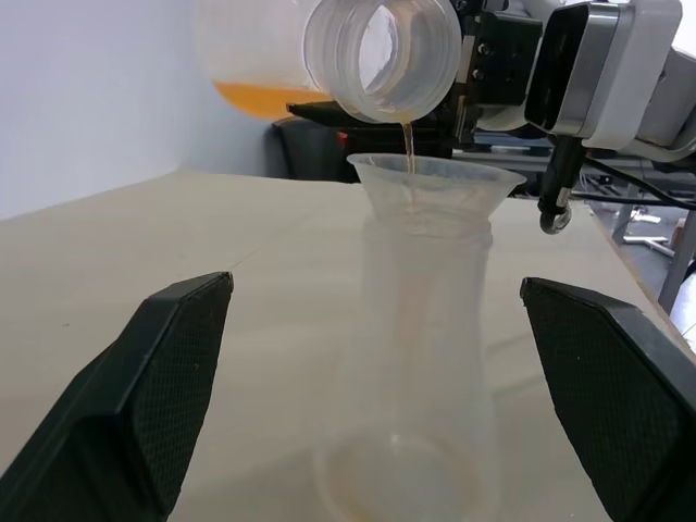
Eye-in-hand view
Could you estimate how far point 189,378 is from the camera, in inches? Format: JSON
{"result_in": 2.9}
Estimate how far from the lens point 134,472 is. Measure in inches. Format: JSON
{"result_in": 2.4}
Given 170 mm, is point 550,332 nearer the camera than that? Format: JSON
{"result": true}
